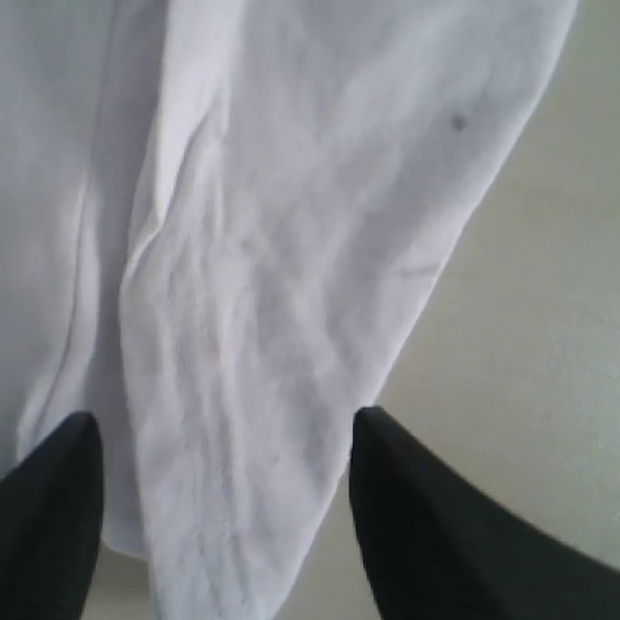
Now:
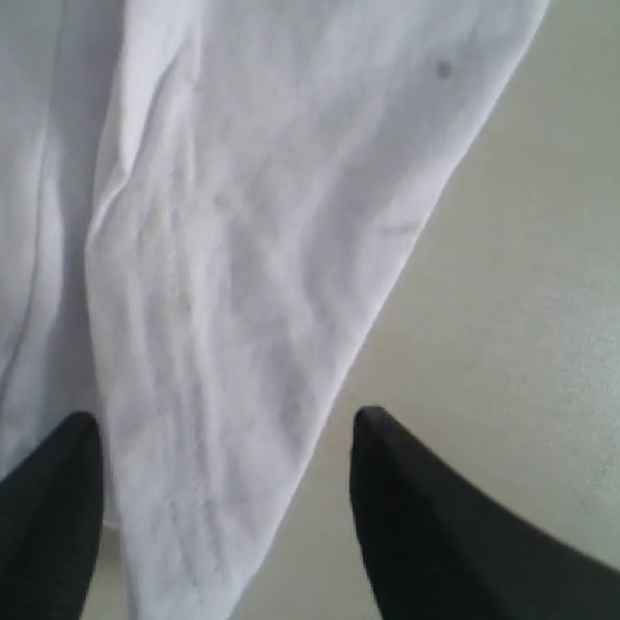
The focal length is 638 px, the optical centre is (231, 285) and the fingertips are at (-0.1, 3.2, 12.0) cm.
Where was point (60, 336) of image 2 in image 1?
[96, 372]
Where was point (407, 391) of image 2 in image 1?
[433, 426]
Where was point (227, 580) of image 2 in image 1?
[253, 613]
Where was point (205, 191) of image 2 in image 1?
[233, 236]
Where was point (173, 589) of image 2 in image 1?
[199, 619]
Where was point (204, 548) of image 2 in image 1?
[230, 580]
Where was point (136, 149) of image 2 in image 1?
[169, 199]
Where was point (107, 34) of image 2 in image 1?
[143, 96]
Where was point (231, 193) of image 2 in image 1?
[257, 238]
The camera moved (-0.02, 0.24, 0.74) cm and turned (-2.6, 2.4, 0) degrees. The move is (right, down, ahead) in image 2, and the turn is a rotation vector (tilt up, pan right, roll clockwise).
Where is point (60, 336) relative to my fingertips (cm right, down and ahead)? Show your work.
In image 1: (96, 372)
Lens distortion: small
Without the rotation = (96, 372) rotated by (2.6, -2.4, 0) degrees = (69, 343)
Parallax in x = 69 - 60 = 9 px, too small to triangulate
Depth by eye ≈ 13.2 cm
Right of the camera = (x - centre x) · depth / focal length = (60 - 231) · 13.2 / 638 = -3.5 cm
Down from the camera = (y - centre y) · depth / focal length = (336 - 285) · 13.2 / 638 = 1.1 cm
From the fingertips = (right, down, depth) - fingertips = (-3.5, 1.1, 13.2) - (-0.1, 3.2, 12.0) = (-3.4, -2.1, 1.2) cm
Would the fingertips close on that exact spot? no
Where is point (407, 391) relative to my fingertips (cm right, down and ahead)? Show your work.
In image 1: (433, 426)
Lens distortion: small
Without the rotation = (433, 426) rotated by (2.6, -2.4, 0) degrees = (402, 394)
Parallax in x = 402 - 407 = -5 px, too small to triangulate
Depth by eye ≈ 15.6 cm
Right of the camera = (x - centre x) · depth / focal length = (407 - 231) · 15.6 / 638 = 4.3 cm
Down from the camera = (y - centre y) · depth / focal length = (391 - 285) · 15.6 / 638 = 2.6 cm
From the fingertips = (right, down, depth) - fingertips = (4.3, 2.6, 15.6) - (-0.1, 3.2, 12.0) = (4.4, -0.6, 3.6) cm
Would the fingertips close on that exact spot? no
